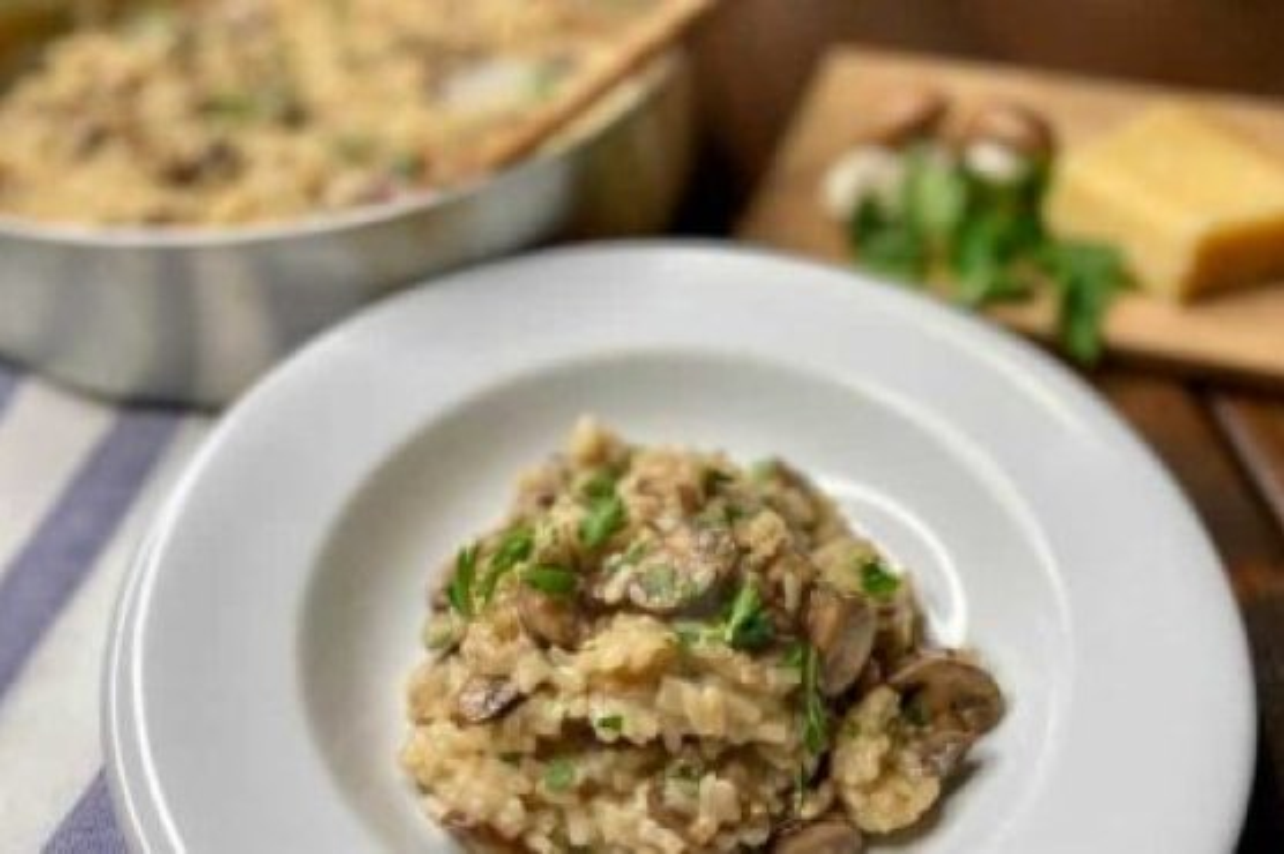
| width of the sliced mushroom at (839, 635) | 18 mm |
| estimated width of the whole mushroom at (1005, 141) | 34 mm |
| depth at the whole mushroom at (1005, 141) | 1012 mm |
| viewer distance to the sliced mushroom at (839, 635) | 770 mm |
